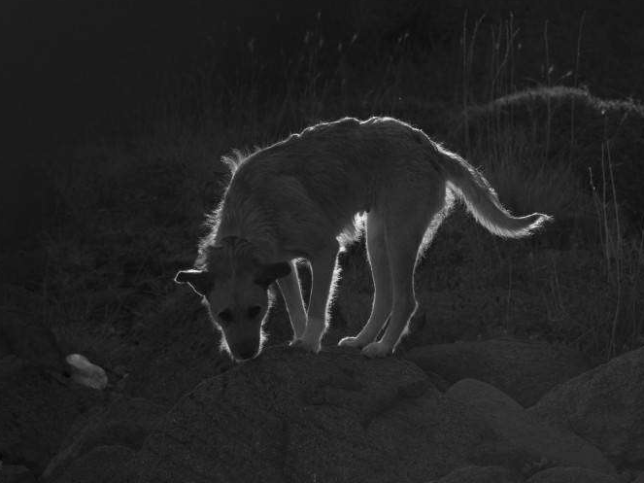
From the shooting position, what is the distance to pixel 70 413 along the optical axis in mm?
8749

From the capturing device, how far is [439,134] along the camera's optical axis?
44.9 feet

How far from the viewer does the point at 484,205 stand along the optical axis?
23.4 ft

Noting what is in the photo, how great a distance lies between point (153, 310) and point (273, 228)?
4891mm

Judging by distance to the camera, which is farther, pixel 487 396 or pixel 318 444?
pixel 487 396

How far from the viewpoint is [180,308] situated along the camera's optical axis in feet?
28.3

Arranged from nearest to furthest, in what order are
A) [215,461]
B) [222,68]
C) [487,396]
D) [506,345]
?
[215,461], [487,396], [506,345], [222,68]

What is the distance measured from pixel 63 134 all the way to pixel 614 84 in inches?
341

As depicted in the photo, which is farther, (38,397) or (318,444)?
(38,397)

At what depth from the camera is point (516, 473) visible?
6160mm

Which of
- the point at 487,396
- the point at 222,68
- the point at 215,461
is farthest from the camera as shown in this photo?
the point at 222,68

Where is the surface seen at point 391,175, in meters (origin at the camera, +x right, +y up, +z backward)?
(0.44, 0.41, -6.87)

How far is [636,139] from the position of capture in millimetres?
13421

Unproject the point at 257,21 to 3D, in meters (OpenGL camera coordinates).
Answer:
(-1.02, 3.49, -17.40)

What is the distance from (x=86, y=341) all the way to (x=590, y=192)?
19.2 feet

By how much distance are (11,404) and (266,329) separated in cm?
205

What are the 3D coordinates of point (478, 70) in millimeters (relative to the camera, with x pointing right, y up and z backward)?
(2468, 2699, -17287)

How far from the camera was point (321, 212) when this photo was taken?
6625 millimetres

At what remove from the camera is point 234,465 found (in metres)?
5.90

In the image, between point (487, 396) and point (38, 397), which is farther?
point (38, 397)

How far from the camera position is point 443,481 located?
5383 millimetres

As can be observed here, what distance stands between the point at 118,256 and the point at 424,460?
22.8 ft

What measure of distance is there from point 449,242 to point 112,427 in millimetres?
4951
